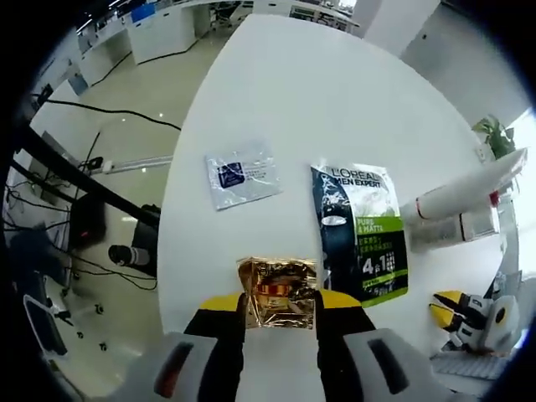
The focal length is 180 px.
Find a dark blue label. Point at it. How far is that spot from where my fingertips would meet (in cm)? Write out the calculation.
Where the fingertips would meet: pixel (272, 279), depth ≈ 12.4 cm
Dark blue label: pixel (229, 173), depth ≈ 15.6 cm
Ahead = object depth - fingertip depth = 15.6 - 12.4 = 3.2 cm
Right of the fingertips ≈ -4.0 cm
Down from the fingertips ≈ -8.5 cm
Straight-line distance = √(ahead² + right² + down²) = √(3.2² + (-4.0)² + (-8.5)²) = 9.9 cm
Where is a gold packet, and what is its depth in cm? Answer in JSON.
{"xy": [280, 285], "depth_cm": 10.5}
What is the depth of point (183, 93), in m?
1.063
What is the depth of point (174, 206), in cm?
14.0
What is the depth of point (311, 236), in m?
0.153
